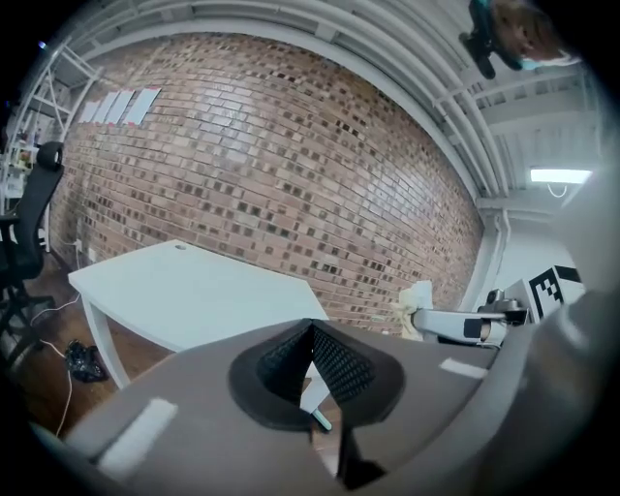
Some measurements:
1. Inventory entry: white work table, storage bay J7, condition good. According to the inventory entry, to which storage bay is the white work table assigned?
Storage bay J7
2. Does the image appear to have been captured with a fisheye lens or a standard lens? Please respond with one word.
Fisheye
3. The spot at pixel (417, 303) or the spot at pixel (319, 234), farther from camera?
spot at pixel (319, 234)
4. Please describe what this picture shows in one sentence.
The picture shows a wide-angle view past a black gripper toward a white table, a brick wall and a black office chair in an indoor workspace.
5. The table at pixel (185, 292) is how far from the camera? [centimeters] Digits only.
34.2
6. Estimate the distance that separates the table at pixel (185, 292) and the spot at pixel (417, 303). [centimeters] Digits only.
53.0
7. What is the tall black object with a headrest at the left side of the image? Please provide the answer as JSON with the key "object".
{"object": "office chair"}
